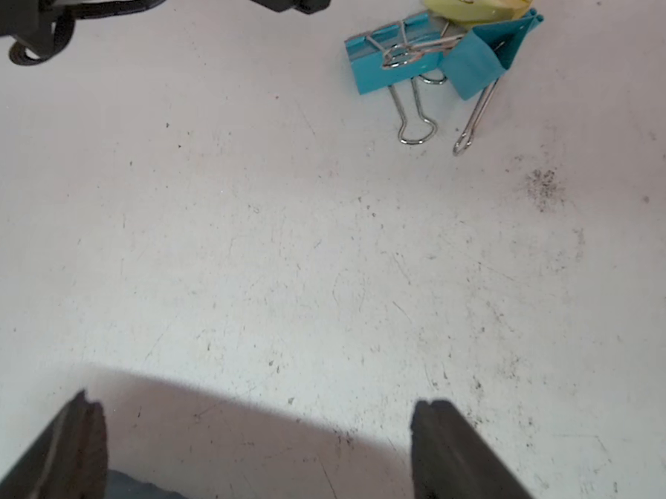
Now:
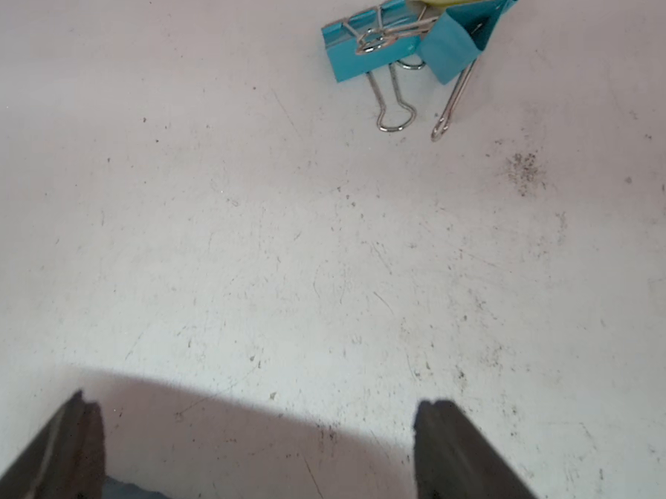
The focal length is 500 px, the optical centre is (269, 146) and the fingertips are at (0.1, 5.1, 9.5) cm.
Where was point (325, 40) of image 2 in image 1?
[348, 53]
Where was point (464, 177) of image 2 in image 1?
[484, 192]
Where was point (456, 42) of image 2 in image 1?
[480, 60]
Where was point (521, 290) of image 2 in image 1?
[538, 304]
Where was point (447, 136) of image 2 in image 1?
[469, 151]
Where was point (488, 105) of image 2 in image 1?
[509, 121]
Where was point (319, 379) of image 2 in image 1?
[338, 385]
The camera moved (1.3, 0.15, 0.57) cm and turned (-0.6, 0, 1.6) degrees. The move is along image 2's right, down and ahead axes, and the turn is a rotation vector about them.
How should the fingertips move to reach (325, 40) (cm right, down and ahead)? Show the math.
Match in image 1: (348, 53)
Lens distortion: small
Without the rotation = (348, 53) rotated by (0.6, 0, -1.6) degrees = (345, 45)
Shift in x = 345 − 325 = 20 px
Pixels from centre = 345 − 269 = 76 px
Depth = (focal length × move right − pixels from centre × move ahead) / shift = (500 × 1.3 − 76 × 0.57) / 20 = (650 − 43.32) / 20 = 606.68 / 20 = 30.3 cm
Right of the camera ≈ 3.4 cm
Down from the camera ≈ -6.0 cm
Offset = (right, down, depth) − fingertips = (3.4, -6.0, 30.3) − (0.1, 5.1, 9.5) = (3.3, -11.1, 20.8) cm
Would the fingertips close on that exact spot? no
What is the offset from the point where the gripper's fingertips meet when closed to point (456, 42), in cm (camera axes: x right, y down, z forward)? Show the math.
Match in image 1: (480, 60)
Lens distortion: small
Without the rotation = (480, 60) rotated by (0.6, 0, -1.6) degrees = (478, 49)
Shift in x = 478 − 456 = 22 px
Pixels from centre = 478 − 269 = 209 px
Depth = (focal length × move right − pixels from centre × move ahead) / shift = (500 × 1.3 − 209 × 0.57) / 22 = (650 − 119.13) / 22 = 530.87 / 22 = 24.1 cm
Right of the camera ≈ 9.1 cm
Down from the camera ≈ -4.7 cm
Offset = (right, down, depth) − fingertips = (9.1, -4.7, 24.1) − (0.1, 5.1, 9.5) = (9.0, -9.8, 14.6) cm
Would the fingertips close on that exact spot? no
